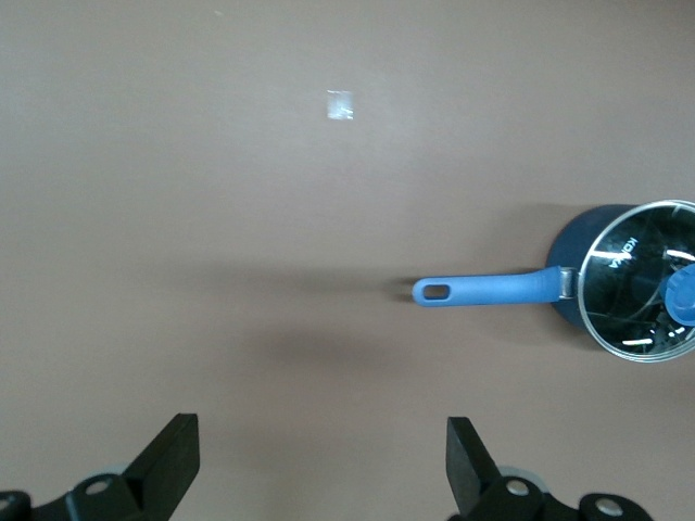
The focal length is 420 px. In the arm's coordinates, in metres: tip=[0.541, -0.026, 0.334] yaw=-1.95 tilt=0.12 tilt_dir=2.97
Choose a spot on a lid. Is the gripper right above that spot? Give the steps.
Lid: pixel (647, 244)
Where the gripper would land: (334, 260)
Gap right in the image ≈ 0.318 m
Gap up in the image ≈ 0.022 m
Image right, in the arm's axes = (cos(yaw), sin(yaw)) = (cos(-1.95), sin(-1.95)) = (-0.370, -0.929)
Image up, in the arm's axes = (-sin(yaw), cos(yaw)) = (0.929, -0.370)
Move = gap right * image right + gap up * image up = 0.318 * (-0.370, -0.929) + 0.022 * (0.929, -0.370) = (-0.097, -0.304) m
Target = tip + move = (0.541, -0.026) + (-0.097, -0.304) = (0.444, -0.330) m
Length of the move = sqrt((-0.097)^2 + (-0.304)^2) = 0.319 m
Lined up (within 0.02 m)? 0.319 >= 0.02, so no
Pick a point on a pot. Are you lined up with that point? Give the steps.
Pot: pixel (619, 276)
Where the gripper would land: (334, 260)
Gap right in the image ≈ 0.296 m
Gap up in the image ≈ -0.010 m
Image right, in the arm's axes = (cos(yaw), sin(yaw)) = (cos(-1.95), sin(-1.95)) = (-0.370, -0.929)
Image up, in the arm's axes = (-sin(yaw), cos(yaw)) = (0.929, -0.370)
Move = gap right * image right + gap up * image up = 0.296 * (-0.370, -0.929) + (-0.010) * (0.929, -0.370) = (-0.119, -0.271) m
Target = tip + move = (0.541, -0.026) + (-0.119, -0.271) = (0.422, -0.297) m
Length of the move = sqrt((-0.119)^2 + (-0.271)^2) = 0.296 m
Lined up (within 0.02 m)? 0.296 >= 0.02, so no
